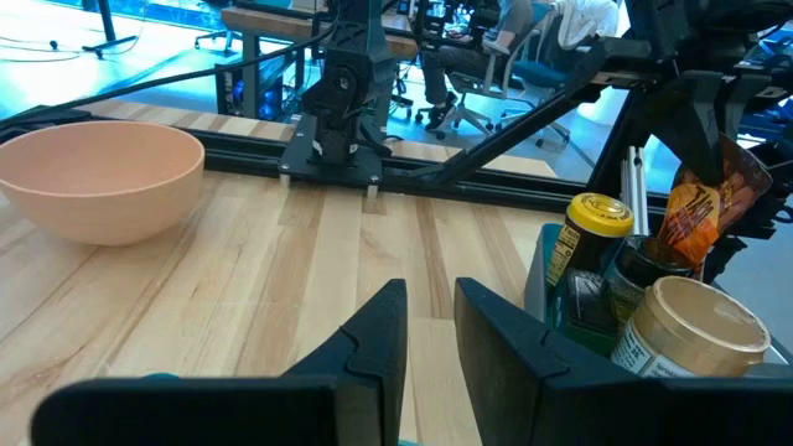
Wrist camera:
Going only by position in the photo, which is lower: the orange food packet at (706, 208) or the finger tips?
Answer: the finger tips
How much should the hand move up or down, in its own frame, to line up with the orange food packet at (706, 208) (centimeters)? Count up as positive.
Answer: -3.1
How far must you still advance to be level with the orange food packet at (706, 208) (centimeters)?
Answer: 18.1
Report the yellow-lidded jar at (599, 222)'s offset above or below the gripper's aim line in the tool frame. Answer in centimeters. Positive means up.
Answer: -4.6
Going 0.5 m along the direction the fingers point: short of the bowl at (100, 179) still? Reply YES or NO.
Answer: NO
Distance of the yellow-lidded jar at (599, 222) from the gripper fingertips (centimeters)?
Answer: 24.7
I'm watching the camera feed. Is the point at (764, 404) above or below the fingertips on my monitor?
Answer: below
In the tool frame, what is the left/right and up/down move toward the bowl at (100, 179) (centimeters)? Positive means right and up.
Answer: (-30.0, -3.2)
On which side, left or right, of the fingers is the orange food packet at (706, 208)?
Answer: right
